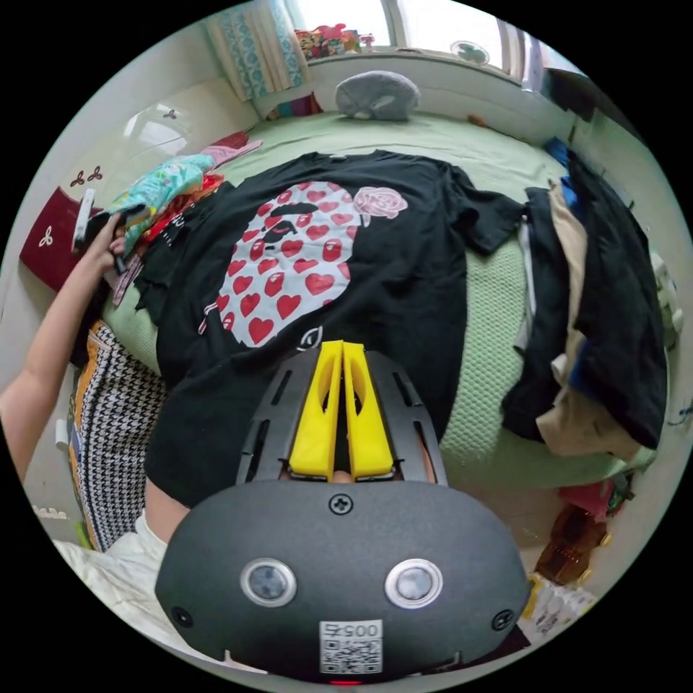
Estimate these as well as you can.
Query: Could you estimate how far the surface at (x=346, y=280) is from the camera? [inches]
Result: 10.5 inches
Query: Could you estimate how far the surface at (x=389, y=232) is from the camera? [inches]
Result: 11.2 inches
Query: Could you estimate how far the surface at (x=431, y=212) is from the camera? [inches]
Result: 11.1 inches
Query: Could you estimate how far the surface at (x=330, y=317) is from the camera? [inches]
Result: 9.9 inches
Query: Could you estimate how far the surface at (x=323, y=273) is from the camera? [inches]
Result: 10.8 inches
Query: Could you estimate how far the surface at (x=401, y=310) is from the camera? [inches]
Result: 9.3 inches
